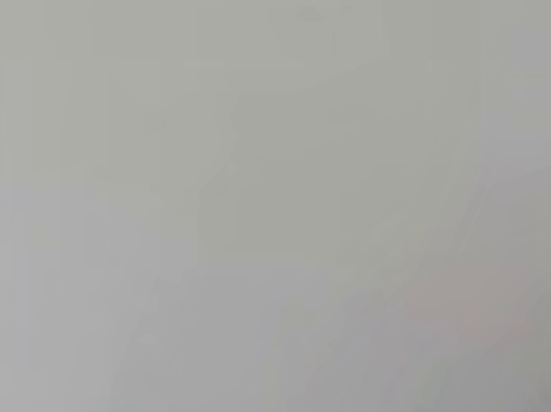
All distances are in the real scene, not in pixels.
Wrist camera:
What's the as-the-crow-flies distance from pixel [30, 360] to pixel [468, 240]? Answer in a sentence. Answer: distance from pixel [30, 360] to pixel [468, 240] is roughly 0.16 m
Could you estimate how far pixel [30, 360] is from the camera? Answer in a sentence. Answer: The distance from the camera to pixel [30, 360] comes out to 0.35 m.
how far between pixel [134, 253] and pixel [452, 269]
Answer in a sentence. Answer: A straight line from pixel [134, 253] to pixel [452, 269] would be 0.11 m long.
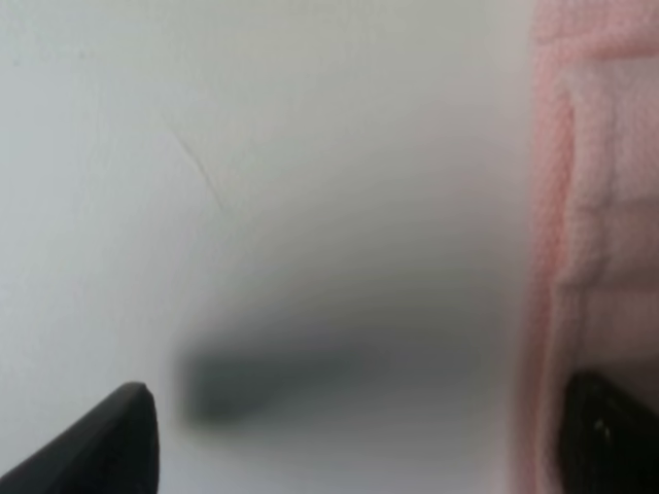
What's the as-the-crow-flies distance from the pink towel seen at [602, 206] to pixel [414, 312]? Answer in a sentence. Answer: distance from the pink towel seen at [602, 206] to pixel [414, 312] is roughly 0.04 m
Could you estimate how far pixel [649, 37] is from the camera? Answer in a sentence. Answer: The distance from the camera to pixel [649, 37] comes out to 0.10 m.
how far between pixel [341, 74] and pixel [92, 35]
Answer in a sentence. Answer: A straight line from pixel [341, 74] to pixel [92, 35] would be 0.04 m long.
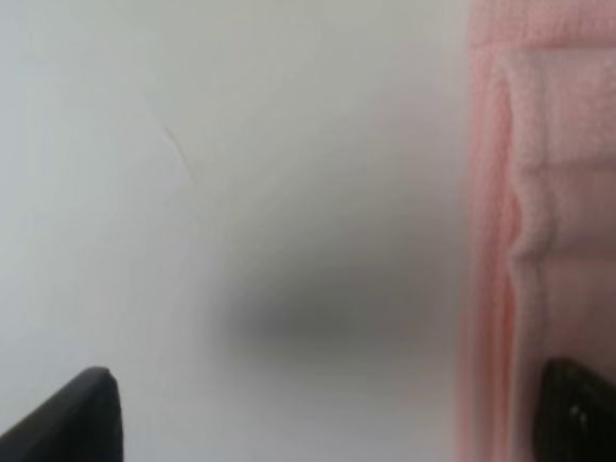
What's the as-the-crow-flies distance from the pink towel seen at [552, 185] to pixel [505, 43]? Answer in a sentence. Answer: distance from the pink towel seen at [552, 185] to pixel [505, 43] is roughly 0.03 m
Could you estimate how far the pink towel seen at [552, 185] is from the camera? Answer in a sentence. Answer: The distance from the camera to the pink towel seen at [552, 185] comes out to 0.11 m.
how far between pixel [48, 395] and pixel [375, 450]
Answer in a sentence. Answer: A straight line from pixel [48, 395] to pixel [375, 450] would be 0.08 m long.
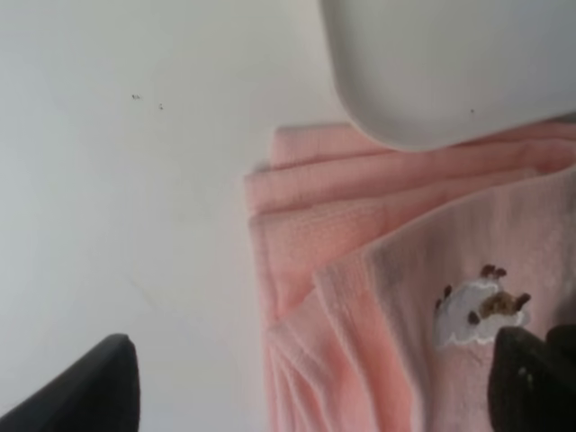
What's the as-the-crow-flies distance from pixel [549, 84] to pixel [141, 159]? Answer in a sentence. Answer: distance from pixel [549, 84] to pixel [141, 159] is roughly 0.15 m
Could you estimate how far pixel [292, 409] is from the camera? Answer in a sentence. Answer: The distance from the camera to pixel [292, 409] comes out to 0.23 m.
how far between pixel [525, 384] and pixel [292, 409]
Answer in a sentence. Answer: A straight line from pixel [525, 384] to pixel [292, 409] would be 0.15 m long.
